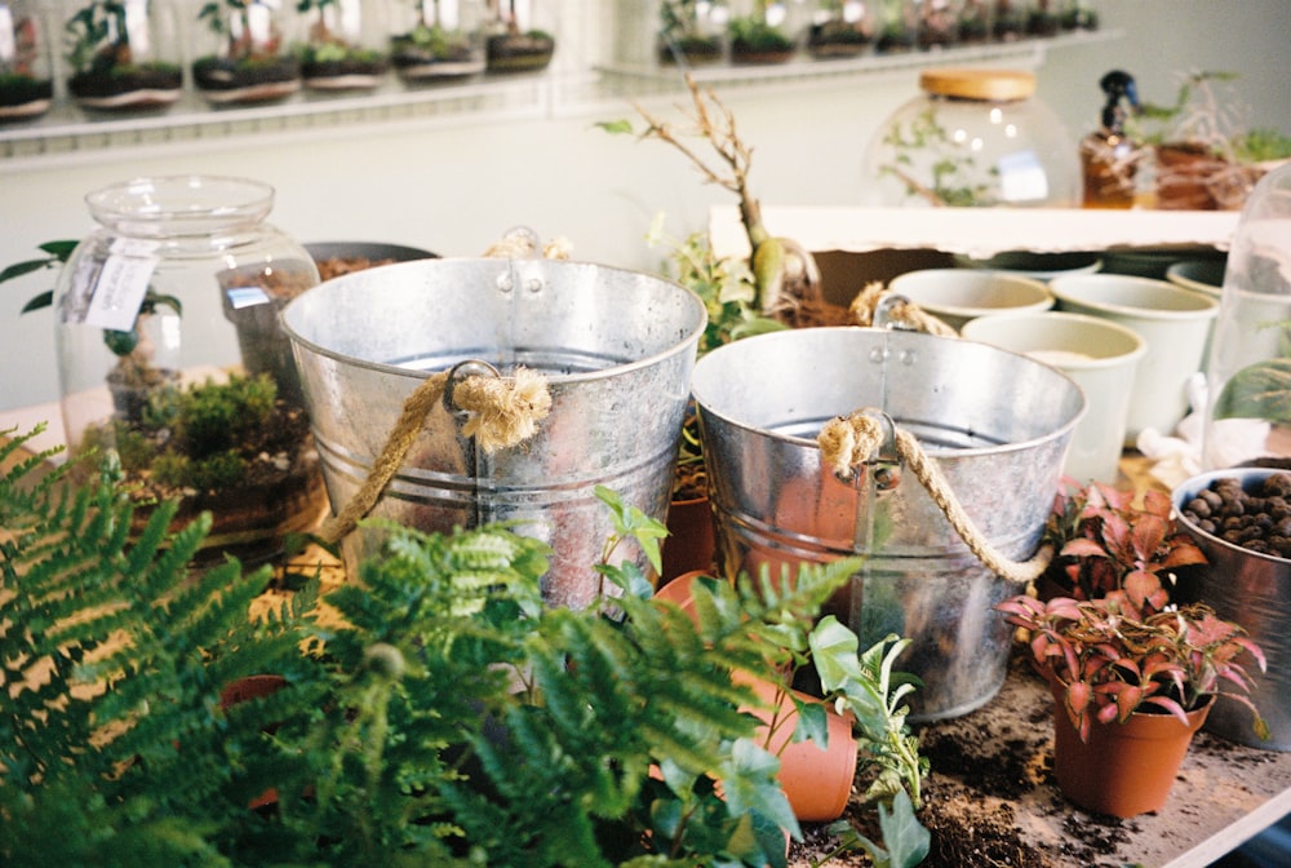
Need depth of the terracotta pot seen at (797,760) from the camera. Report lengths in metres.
Depth: 0.96 metres.
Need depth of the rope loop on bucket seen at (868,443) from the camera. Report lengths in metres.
Depth: 0.96 metres.
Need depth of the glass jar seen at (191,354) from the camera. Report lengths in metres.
Depth: 1.28 metres.
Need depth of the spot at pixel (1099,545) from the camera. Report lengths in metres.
Depth: 1.10 metres.
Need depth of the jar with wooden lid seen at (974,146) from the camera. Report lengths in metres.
Depth: 1.95 metres.
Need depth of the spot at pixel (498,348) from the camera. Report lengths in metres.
Depth: 1.20 metres.
